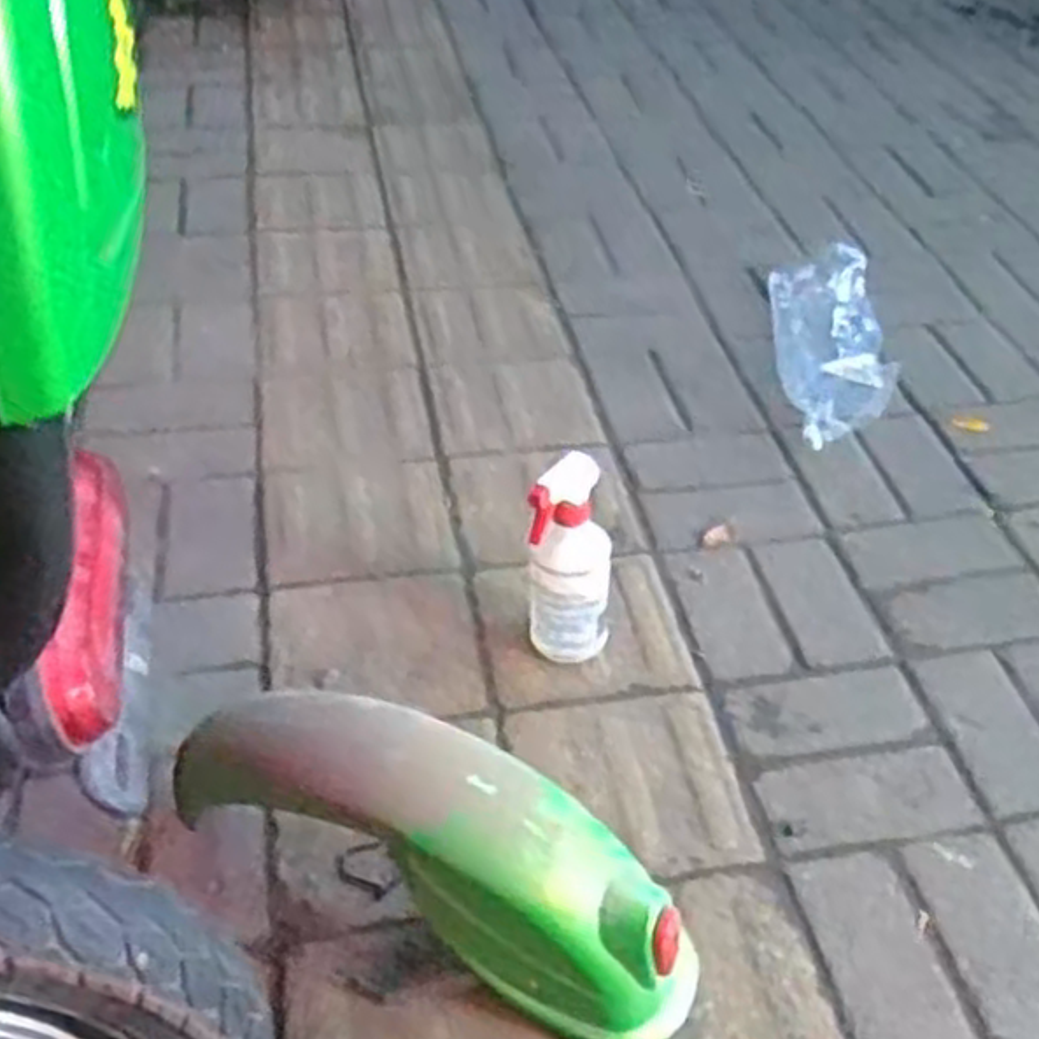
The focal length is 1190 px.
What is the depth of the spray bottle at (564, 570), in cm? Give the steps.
Opposite edges: (569, 450), (569, 665)
True size ~ 19.2 cm
Apparent size = 665 - 450 = 215 px
Depth = focal length * true size / apparent size = 1190 * 19.2 / 215 = 106.3 cm
